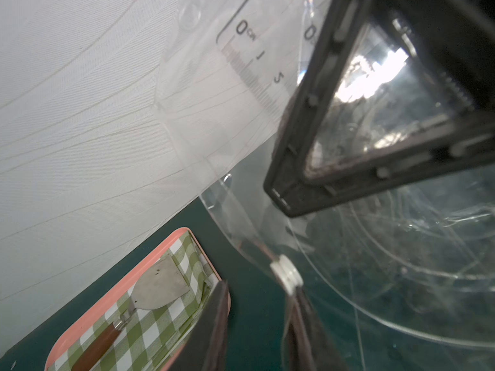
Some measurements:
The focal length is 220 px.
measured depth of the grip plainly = 332 millimeters
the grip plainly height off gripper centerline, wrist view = 288 millimeters down
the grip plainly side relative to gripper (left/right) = left
